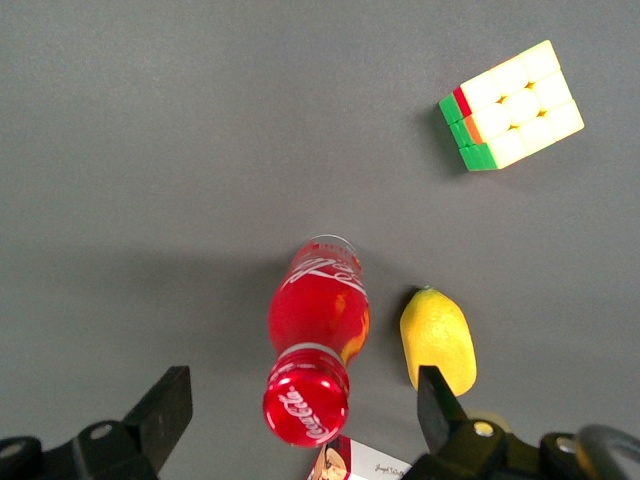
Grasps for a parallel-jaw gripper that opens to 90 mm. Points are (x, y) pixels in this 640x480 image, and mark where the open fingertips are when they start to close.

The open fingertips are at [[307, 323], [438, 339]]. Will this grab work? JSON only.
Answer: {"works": false, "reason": "finger_hits_object"}

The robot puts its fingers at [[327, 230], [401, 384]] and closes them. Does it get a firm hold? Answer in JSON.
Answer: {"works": false, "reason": "slips"}

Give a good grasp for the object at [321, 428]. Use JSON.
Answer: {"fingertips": [[245, 354], [374, 371]]}

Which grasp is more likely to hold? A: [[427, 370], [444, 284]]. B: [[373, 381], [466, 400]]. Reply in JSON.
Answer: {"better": "A", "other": "misses"}

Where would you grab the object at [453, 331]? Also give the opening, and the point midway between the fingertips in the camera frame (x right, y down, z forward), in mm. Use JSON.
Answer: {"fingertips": [[387, 343], [475, 328]], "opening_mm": 67, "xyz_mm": [81, 73, 292]}

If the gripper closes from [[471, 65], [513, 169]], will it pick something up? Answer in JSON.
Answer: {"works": true}

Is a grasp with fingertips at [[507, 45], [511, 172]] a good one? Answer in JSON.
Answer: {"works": true}

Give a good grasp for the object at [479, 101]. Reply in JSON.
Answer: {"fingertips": [[480, 64], [532, 156]]}

